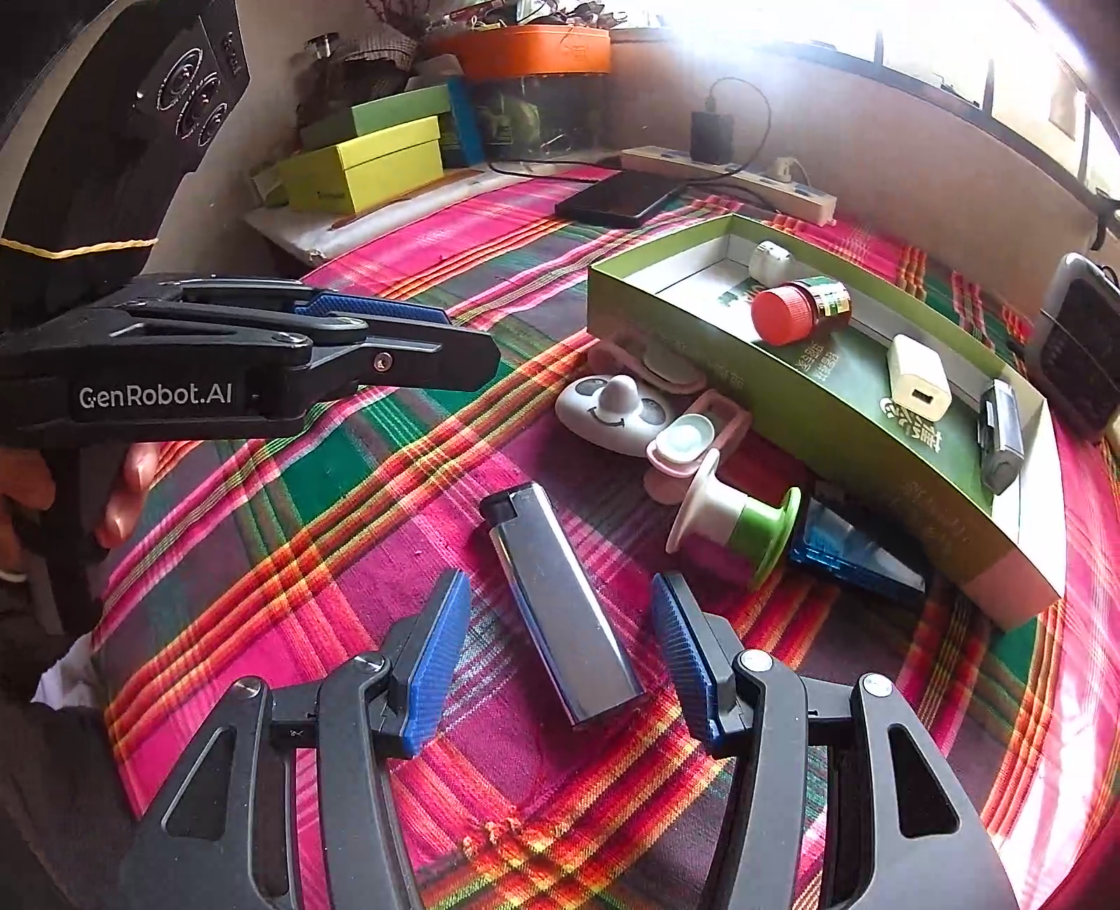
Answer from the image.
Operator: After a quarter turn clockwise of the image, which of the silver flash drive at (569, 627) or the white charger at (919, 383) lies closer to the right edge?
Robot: The white charger.
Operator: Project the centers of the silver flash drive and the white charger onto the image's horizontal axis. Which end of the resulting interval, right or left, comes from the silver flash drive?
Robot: Left.
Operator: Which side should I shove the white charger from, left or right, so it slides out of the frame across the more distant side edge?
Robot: Right.
